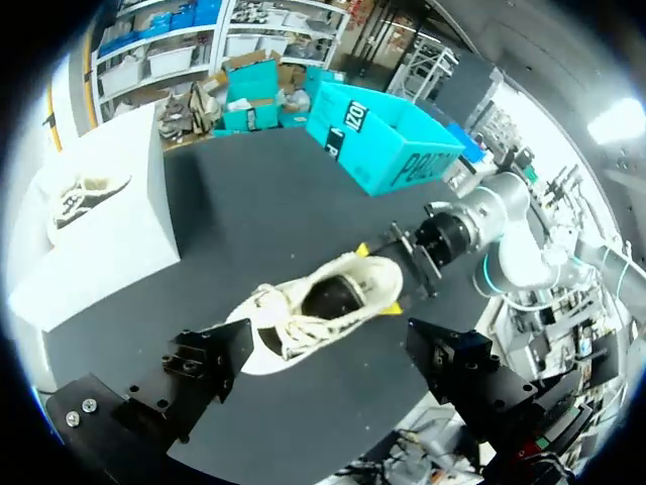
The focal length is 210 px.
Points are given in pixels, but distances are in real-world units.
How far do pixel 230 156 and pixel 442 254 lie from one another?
44.6 cm

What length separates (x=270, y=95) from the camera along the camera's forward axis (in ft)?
4.066

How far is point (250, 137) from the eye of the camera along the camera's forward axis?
1.492 feet

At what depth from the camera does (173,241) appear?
0.242 metres

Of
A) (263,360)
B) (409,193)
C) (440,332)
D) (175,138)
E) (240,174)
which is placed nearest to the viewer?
(440,332)

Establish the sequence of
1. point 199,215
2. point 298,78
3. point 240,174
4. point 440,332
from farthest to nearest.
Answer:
point 298,78 > point 240,174 > point 199,215 > point 440,332

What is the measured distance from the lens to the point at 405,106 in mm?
623

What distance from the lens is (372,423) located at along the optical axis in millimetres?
227

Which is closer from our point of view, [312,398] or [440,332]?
[440,332]

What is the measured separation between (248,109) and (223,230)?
1.138m

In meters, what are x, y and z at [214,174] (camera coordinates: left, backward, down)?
(0.225, -0.359, -0.146)

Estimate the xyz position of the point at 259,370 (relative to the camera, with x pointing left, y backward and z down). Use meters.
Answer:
(0.078, -0.205, 0.138)

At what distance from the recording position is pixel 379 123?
1.188 feet

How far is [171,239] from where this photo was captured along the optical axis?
9.07 inches

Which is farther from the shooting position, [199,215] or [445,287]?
[445,287]

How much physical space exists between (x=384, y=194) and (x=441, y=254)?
0.275 m

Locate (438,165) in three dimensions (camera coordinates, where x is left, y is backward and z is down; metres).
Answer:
(-0.336, -0.556, -0.254)

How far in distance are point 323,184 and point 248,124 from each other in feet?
3.501

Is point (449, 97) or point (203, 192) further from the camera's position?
point (449, 97)

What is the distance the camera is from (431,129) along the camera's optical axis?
0.596m

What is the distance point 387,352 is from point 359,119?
44.2 centimetres

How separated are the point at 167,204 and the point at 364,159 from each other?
1.315 ft

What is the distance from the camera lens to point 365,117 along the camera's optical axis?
37.6 cm
